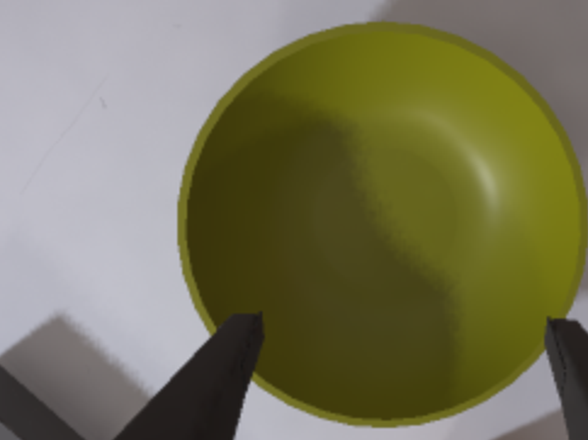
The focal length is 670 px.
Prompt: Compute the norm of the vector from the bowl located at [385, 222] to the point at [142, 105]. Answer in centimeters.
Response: 10.1

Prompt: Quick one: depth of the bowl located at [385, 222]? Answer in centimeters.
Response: 25.9

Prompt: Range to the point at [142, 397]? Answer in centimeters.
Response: 28.8

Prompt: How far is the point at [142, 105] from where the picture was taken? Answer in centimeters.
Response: 27.0

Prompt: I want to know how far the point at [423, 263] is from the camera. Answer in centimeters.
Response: 25.9

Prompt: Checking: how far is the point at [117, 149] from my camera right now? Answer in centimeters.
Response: 27.3

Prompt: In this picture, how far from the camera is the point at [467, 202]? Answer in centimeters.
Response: 25.3

